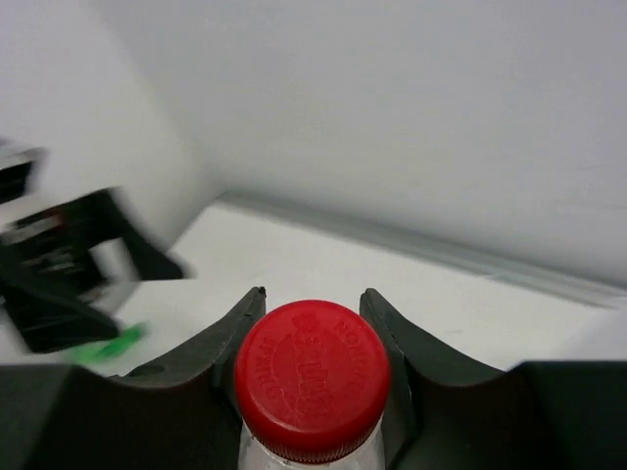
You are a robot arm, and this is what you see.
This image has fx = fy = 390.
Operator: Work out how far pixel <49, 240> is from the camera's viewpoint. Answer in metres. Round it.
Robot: 0.33 m
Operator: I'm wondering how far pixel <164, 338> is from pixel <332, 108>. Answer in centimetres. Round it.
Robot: 59 cm
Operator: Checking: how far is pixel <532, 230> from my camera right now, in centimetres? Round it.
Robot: 66 cm
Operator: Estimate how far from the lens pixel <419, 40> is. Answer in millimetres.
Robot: 524 mm
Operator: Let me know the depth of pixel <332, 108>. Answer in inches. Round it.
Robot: 28 in
